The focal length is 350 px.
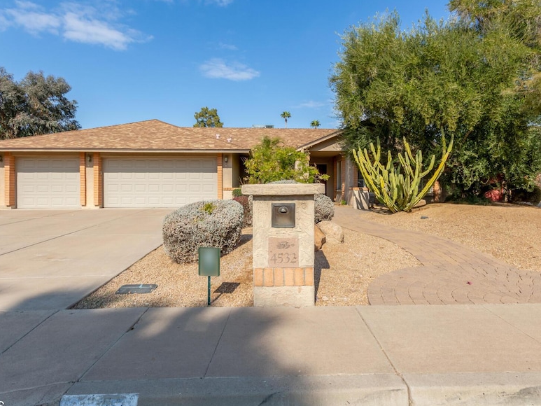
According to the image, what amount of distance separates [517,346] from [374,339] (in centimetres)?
129

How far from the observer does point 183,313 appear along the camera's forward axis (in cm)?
422

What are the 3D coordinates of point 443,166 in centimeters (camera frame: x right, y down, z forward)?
(572, -122, 1147)

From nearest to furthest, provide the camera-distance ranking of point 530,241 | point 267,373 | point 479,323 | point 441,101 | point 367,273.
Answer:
1. point 267,373
2. point 479,323
3. point 367,273
4. point 530,241
5. point 441,101

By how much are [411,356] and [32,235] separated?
984cm

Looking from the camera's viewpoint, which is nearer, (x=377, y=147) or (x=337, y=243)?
(x=337, y=243)

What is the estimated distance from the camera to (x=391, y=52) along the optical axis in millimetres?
12287

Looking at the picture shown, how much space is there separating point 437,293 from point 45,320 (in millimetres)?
4801

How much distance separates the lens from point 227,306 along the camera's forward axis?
4491mm

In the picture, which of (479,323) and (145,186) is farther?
(145,186)

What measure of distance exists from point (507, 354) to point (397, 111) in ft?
33.6

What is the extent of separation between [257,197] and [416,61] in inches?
403

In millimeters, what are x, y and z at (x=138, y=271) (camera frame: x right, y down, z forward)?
(-2215, 1139, 6118)

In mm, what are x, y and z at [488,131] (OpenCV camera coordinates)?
(7686, -2528, 12090)

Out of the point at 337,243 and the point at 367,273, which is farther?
the point at 337,243

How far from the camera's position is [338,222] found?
11241mm

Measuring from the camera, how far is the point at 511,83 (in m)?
11.0

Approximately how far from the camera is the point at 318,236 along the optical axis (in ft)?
22.9

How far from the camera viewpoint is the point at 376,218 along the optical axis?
11.8 metres

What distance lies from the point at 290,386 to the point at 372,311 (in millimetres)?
1772

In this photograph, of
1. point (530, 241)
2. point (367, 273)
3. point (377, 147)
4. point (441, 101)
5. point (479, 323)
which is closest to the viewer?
point (479, 323)

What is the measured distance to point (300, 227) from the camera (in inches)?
167

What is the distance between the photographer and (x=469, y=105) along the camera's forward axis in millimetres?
11275
